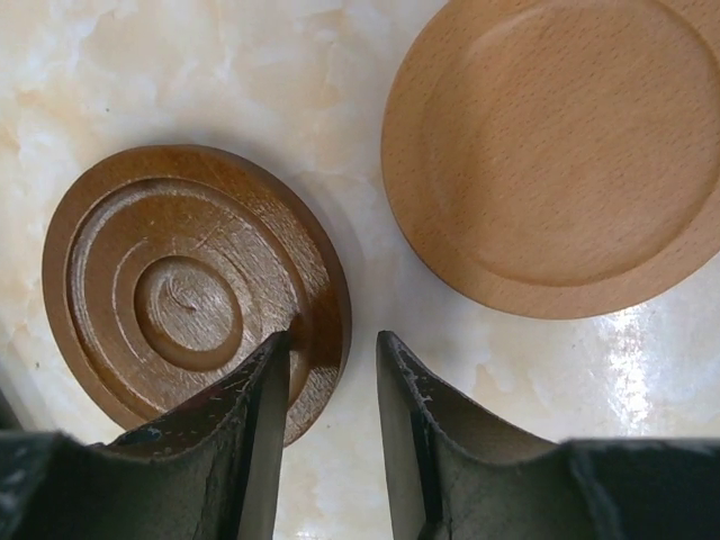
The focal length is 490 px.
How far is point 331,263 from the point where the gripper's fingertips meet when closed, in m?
0.02

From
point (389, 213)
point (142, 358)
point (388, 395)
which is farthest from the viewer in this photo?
point (142, 358)

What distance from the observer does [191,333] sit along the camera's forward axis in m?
0.16

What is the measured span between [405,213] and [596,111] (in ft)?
0.17

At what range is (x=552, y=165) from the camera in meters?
0.12

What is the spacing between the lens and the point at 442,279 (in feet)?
0.45

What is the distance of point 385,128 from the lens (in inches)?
5.20

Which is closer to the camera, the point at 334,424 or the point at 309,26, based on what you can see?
the point at 309,26

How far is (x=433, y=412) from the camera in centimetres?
8.5

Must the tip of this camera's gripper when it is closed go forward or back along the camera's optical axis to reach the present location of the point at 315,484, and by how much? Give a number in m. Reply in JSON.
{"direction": "forward", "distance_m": 0.027}

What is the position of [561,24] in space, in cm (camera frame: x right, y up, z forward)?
(4.8, 5.8, 11.7)

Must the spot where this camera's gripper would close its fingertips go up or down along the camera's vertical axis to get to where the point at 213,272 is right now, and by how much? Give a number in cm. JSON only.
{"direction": "up", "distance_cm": 2.1}

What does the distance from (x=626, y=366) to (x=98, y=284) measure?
0.545 ft

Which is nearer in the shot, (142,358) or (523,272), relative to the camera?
(523,272)

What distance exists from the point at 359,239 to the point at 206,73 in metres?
0.07

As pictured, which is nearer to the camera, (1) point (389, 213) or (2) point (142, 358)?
(1) point (389, 213)

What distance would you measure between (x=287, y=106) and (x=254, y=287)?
54 millimetres

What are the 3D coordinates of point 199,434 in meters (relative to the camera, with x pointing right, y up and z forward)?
(-0.025, -0.025, 0.073)

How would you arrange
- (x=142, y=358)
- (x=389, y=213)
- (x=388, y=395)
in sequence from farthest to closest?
(x=142, y=358) → (x=389, y=213) → (x=388, y=395)

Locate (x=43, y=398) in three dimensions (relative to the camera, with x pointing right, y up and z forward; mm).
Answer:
(-132, -54, 197)

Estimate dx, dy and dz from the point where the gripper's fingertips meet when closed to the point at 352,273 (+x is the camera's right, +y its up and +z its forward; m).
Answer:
(0.006, 0.020, 0.001)

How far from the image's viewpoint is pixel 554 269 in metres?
0.13

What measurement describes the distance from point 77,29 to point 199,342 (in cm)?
10.6

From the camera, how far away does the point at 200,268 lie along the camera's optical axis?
15.2 centimetres

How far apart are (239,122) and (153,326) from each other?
74mm

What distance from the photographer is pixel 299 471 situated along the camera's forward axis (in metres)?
0.18

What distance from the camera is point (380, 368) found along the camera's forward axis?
129mm
